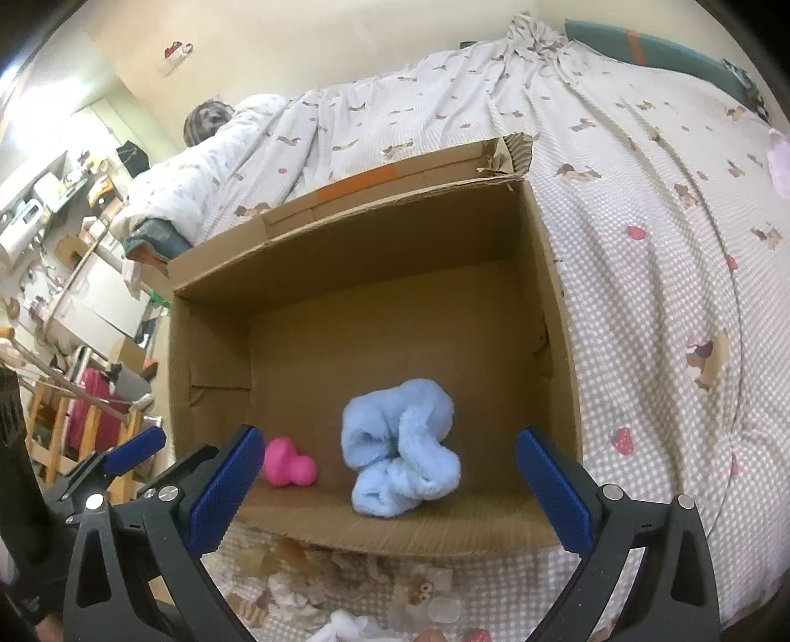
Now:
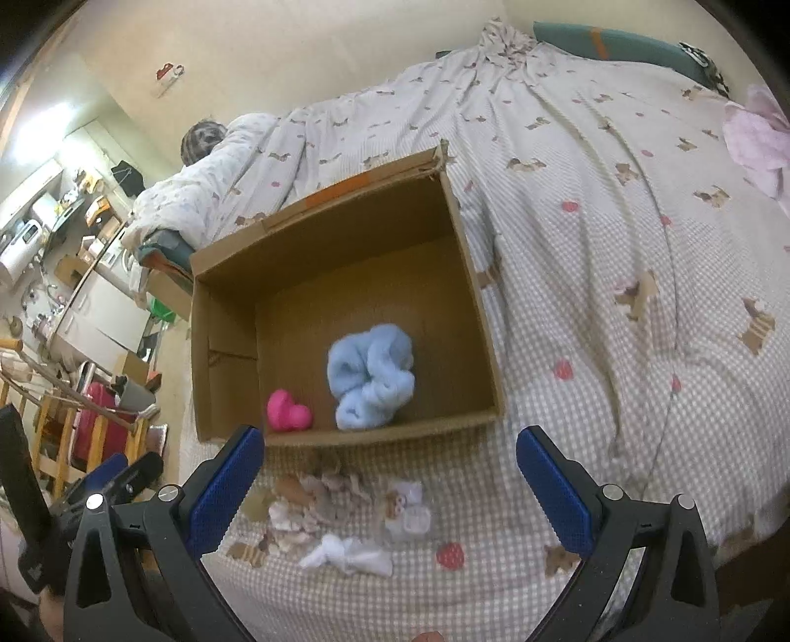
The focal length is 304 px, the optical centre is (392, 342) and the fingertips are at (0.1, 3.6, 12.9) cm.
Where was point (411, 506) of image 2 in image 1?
[439, 595]
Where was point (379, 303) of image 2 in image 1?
[410, 339]
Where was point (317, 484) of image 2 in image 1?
[326, 562]
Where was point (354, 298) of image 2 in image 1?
[376, 328]
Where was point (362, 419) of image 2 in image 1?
[387, 507]
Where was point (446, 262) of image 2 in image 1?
[500, 295]
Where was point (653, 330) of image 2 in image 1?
[724, 404]
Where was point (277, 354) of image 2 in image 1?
[275, 386]
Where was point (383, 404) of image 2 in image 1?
[418, 496]
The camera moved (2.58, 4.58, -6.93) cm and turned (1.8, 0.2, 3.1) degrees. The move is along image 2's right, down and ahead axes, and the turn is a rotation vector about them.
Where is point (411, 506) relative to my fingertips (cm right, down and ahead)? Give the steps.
Match in image 1: (439, 595)
Lens distortion: too large to triangulate
Depth by eye ≈ 22.3 cm
Right of the camera ≈ 1.5 cm
Down from the camera ≈ 13.4 cm
From the fingertips = (right, down, depth) - fingertips = (1.5, 13.4, 22.3) - (0.1, 3.6, 12.9) = (1.4, 9.8, 9.4) cm
Between the fingers? no
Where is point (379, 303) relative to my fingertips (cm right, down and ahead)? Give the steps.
Match in image 1: (410, 339)
Lens distortion: small
Without the rotation = (410, 339) rotated by (-1.8, -0.2, -3.1) degrees = (409, 348)
Shift in y = 348 - 303 = 45 px
Pixels from centre = 348 - 342 = 6 px
Depth = (focal length * move down - pixels from centre * move ahead) / shift = (304 * 4.58 - 6 * (-6.93)) / 45 = (1392.32 - (-41.58)) / 45 = 1433.9 / 45 = 31.9 cm
Right of the camera = (x - centre x) * depth / focal length = (379 - 392) * 31.9 / 304 = -1.4 cm
Down from the camera = (y - centre y) * depth / focal length = (303 - 342) * 31.9 / 304 = -4.1 cm
From the fingertips = (right, down, depth) - fingertips = (-1.4, -4.1, 31.9) - (0.1, 3.6, 12.9) = (-1.5, -7.7, 19.0) cm
Between the fingers? no
